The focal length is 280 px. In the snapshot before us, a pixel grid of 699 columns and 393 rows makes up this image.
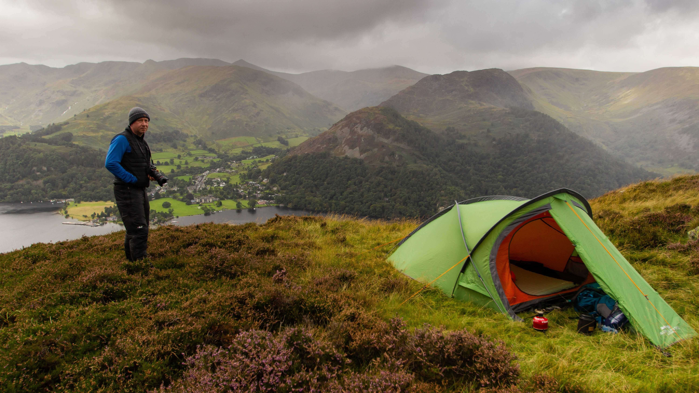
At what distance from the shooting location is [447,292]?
5301mm

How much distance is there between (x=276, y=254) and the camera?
645 cm

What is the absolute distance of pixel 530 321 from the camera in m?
4.54

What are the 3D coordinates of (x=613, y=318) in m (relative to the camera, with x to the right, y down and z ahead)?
(3.78, 1.75, 4.04)

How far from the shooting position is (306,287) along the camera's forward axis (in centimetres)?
458

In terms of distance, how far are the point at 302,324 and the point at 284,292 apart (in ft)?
2.84

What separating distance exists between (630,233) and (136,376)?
31.3 feet

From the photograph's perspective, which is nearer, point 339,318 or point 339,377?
point 339,377

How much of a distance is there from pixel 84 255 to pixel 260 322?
15.8ft

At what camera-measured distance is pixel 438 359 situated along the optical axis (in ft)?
9.64

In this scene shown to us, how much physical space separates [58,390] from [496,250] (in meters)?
5.77

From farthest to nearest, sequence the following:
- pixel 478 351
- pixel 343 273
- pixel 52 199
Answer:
pixel 52 199 > pixel 343 273 > pixel 478 351

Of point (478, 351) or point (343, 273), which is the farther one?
point (343, 273)

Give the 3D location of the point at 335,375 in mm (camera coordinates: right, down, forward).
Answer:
(-130, 1702, 2680)

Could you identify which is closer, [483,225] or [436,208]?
[483,225]

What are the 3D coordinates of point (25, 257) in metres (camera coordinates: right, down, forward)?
(-6.52, 1.23, 5.68)

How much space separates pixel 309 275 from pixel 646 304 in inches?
202

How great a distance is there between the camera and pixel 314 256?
6.46 meters

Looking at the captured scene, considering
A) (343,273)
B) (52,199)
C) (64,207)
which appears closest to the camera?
(343,273)

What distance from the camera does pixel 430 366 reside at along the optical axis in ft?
9.46

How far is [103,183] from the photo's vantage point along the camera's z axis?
79.9 meters

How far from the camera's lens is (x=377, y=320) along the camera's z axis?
12.2ft

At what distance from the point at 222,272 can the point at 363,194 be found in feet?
246
